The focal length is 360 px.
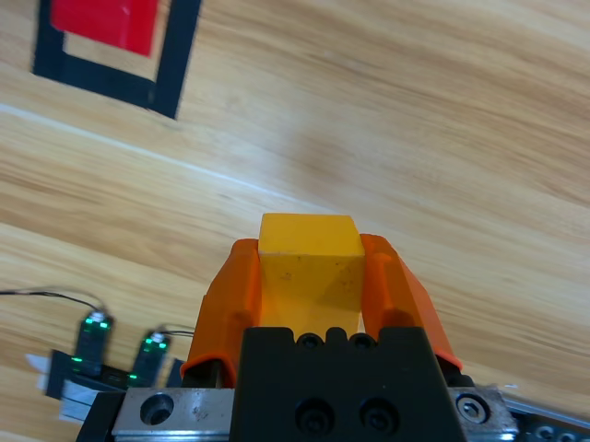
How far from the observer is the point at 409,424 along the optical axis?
6.2 centimetres

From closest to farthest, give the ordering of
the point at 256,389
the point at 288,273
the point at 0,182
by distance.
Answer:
1. the point at 256,389
2. the point at 288,273
3. the point at 0,182

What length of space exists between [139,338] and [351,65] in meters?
0.279

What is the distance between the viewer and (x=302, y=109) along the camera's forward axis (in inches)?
9.80

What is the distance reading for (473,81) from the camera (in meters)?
0.240

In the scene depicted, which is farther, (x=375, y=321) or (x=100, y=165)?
(x=100, y=165)

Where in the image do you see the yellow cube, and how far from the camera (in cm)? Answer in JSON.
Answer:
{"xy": [309, 267], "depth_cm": 13.2}

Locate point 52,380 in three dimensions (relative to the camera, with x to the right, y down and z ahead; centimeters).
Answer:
(-22.5, 14.1, 33.2)

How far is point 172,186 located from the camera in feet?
0.883

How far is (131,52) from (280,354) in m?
0.243

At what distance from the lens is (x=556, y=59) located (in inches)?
9.25

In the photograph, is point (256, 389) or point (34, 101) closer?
point (256, 389)

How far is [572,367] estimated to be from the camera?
31.6cm

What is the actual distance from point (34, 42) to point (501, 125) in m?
0.322

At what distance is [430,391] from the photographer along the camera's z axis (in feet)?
0.223

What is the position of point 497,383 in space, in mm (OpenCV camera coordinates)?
(183, 140, 324)

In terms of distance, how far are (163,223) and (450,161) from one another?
0.219 metres

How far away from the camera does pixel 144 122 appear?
25.4 cm
